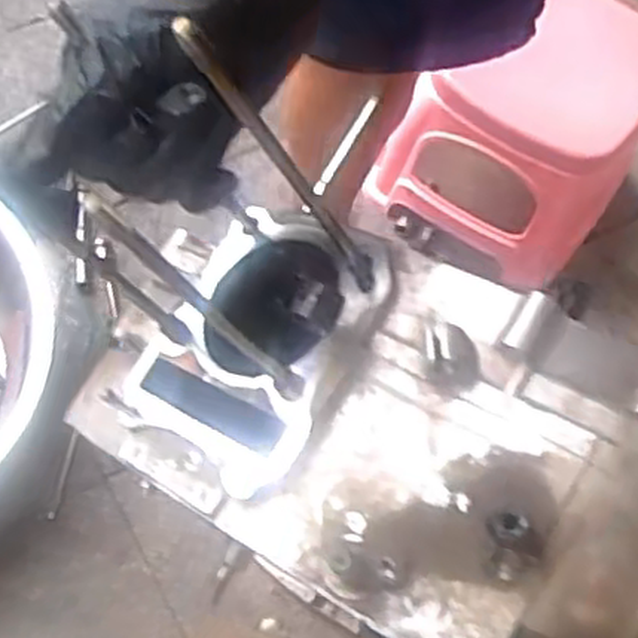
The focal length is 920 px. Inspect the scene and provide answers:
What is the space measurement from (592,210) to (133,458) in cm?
77.3

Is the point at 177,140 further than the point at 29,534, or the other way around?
the point at 29,534

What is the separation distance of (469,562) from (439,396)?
66mm

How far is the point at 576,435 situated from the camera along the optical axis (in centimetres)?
35.6

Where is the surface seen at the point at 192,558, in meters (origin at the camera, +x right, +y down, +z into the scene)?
(-0.130, 0.246, 0.916)

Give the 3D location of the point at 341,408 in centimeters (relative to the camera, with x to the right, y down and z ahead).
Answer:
(0.9, 3.8, 38.4)

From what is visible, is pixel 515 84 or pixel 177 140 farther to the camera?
pixel 515 84

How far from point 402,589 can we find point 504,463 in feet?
0.205

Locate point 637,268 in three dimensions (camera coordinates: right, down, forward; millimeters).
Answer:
(385, -59, 1167)

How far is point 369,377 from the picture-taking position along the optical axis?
384 mm

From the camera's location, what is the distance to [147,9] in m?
0.328

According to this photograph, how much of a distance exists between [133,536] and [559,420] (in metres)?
0.647

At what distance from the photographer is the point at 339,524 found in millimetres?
365

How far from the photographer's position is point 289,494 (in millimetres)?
376

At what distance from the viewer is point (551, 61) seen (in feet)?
3.169

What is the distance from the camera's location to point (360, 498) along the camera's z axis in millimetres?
367

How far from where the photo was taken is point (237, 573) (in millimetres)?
913

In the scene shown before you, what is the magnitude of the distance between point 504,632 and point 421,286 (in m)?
0.143

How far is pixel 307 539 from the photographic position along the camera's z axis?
1.200 ft

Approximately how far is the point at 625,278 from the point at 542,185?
248 millimetres
